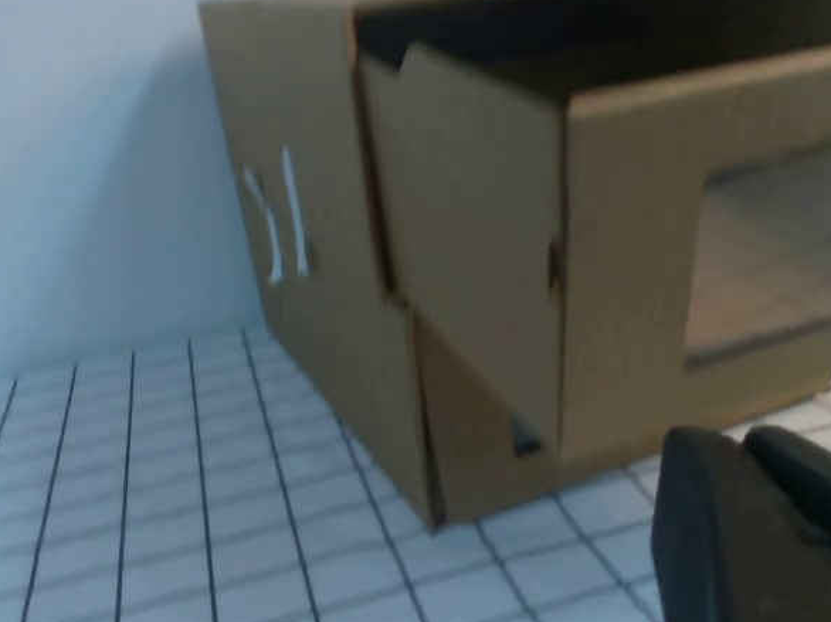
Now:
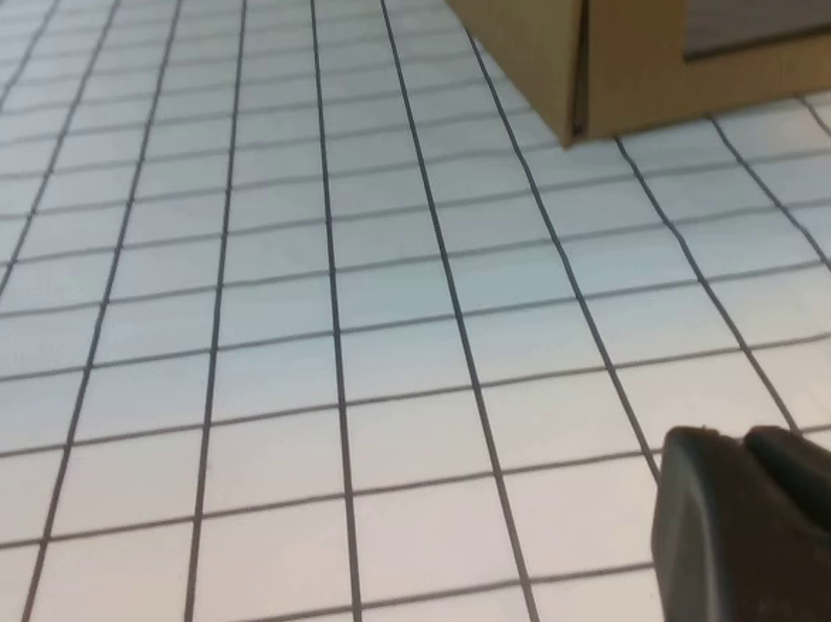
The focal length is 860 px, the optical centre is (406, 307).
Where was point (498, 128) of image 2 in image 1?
[371, 519]
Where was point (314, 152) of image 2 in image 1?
[200, 562]
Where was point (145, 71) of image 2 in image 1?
[34, 487]
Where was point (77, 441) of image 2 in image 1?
out of view
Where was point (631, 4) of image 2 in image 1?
[467, 417]
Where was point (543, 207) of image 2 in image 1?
[418, 603]
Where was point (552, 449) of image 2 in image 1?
out of view
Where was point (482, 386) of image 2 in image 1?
out of view
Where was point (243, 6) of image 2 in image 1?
[129, 405]
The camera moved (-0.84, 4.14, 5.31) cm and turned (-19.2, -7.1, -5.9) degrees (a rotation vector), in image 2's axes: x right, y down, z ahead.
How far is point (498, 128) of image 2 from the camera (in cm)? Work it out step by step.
Match in image 1: (371, 519)
Lens distortion: small
With the camera's turn undone = (371, 519) rotated by (19.2, 7.1, 5.9) degrees = (472, 228)
Parallax in y = 228 - 128 = 100 px
Pixels from centre = 228 - 307 = -79 px
Depth = (focal length * move down - pixels from centre * move ahead) / parallax = (860 * 4.14 - (-79) * 5.31) / 100 = (3560.4 - (-419.49)) / 100 = 3979.89 / 100 = 39.8 cm
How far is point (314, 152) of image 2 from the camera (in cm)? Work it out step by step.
Match in image 1: (200, 562)
Lens distortion: small
With the camera's turn undone = (200, 562) rotated by (19.2, 7.1, 5.9) degrees = (307, 249)
Parallax in y = 249 - 152 = 97 px
Pixels from centre = 249 - 307 = -58 px
Depth = (focal length * move down - pixels from centre * move ahead) / parallax = (860 * 4.14 - (-58) * 5.31) / 97 = (3560.4 - (-307.98)) / 97 = 3868.38 / 97 = 39.9 cm
